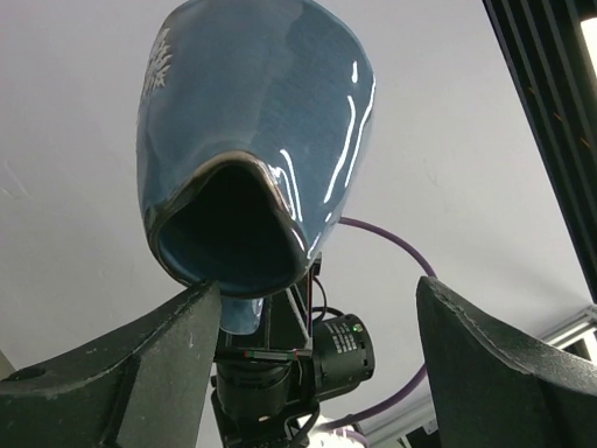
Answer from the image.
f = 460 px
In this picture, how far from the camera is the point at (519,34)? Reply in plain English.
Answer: The camera is separated from the point at (519,34) by 2469 millimeters.
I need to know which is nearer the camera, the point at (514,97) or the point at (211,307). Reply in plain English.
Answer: From the camera's viewpoint, the closer of the point at (514,97) and the point at (211,307) is the point at (211,307).
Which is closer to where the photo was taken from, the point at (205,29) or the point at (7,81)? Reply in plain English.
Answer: Looking at the point at (205,29) and the point at (7,81), the camera sits closer to the point at (205,29).
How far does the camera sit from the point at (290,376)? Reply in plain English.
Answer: From the lens, the point at (290,376) is about 354 millimeters away.
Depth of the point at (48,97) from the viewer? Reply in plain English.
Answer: In this image, the depth of the point at (48,97) is roughly 689 millimeters.
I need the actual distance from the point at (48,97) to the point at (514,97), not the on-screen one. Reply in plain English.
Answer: A string stretched from the point at (48,97) to the point at (514,97) would measure 749 millimeters.
